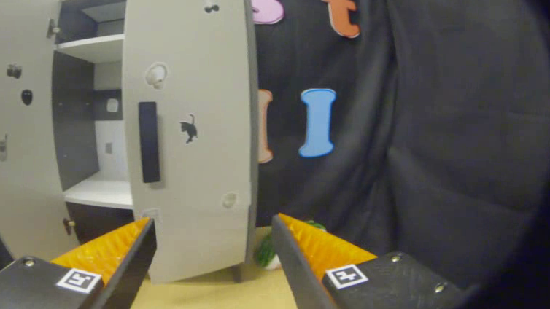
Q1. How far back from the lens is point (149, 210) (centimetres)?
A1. approx. 42.0 cm

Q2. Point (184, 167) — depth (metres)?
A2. approx. 0.449 m

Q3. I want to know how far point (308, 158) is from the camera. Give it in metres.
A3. approx. 1.018 m

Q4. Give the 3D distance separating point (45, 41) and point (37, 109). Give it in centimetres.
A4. approx. 19.5 cm

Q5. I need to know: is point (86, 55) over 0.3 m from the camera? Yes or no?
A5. yes

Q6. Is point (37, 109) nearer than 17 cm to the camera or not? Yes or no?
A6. no

